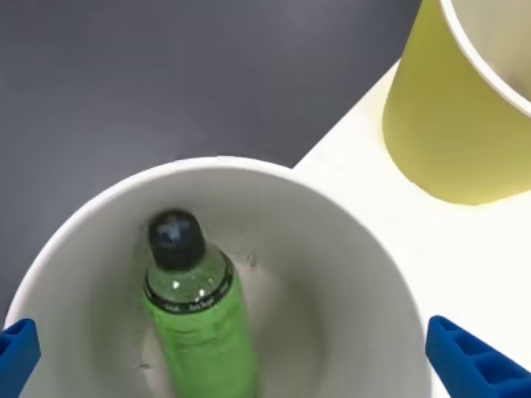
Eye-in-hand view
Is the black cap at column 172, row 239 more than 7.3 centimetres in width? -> no
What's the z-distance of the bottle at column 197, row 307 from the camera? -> roughly 30.7 centimetres
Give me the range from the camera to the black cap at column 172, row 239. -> roughly 29.3 centimetres
